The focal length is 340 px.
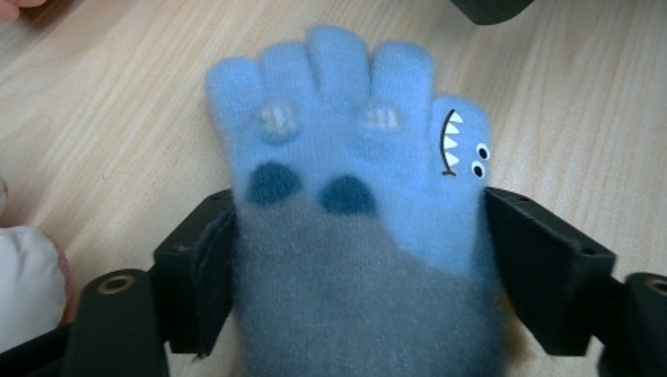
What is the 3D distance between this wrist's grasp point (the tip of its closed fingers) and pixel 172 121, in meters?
0.075

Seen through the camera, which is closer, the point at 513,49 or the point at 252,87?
the point at 252,87

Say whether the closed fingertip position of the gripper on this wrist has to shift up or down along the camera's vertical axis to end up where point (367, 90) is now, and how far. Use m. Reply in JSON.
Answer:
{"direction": "up", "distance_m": 0.033}

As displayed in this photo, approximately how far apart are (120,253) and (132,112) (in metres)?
0.052

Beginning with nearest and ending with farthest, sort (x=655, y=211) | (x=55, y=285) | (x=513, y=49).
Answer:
(x=55, y=285)
(x=655, y=211)
(x=513, y=49)

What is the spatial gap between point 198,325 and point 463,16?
5.71 inches

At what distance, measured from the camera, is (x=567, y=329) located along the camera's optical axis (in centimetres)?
6.6

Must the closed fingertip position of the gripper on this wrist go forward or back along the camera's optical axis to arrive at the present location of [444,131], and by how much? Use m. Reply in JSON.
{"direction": "back", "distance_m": 0.021}

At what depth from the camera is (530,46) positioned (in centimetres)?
13.3

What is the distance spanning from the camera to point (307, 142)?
0.085 meters

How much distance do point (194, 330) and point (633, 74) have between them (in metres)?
0.169

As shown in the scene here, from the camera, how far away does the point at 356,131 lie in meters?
0.086

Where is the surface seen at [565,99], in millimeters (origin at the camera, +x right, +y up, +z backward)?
(86, 32, -124)

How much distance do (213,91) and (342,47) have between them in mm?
39

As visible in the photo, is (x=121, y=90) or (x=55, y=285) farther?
(x=121, y=90)

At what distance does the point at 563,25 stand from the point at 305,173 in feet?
0.426

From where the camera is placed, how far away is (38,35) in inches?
5.33

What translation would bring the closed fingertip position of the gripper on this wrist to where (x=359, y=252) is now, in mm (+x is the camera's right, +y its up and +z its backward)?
(-5, -7, 38)

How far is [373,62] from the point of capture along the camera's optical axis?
99 millimetres

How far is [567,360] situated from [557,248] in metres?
0.033

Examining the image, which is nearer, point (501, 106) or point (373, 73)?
point (373, 73)

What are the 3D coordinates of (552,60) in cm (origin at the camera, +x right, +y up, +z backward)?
(8.5, 4.9, -13.0)

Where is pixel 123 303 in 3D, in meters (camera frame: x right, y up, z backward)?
(-0.035, -0.019, -0.056)

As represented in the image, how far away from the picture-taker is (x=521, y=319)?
0.252 ft

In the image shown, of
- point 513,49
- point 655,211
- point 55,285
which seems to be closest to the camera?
point 55,285

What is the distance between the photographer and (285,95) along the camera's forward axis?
3.61 inches

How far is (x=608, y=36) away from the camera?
13.4 centimetres
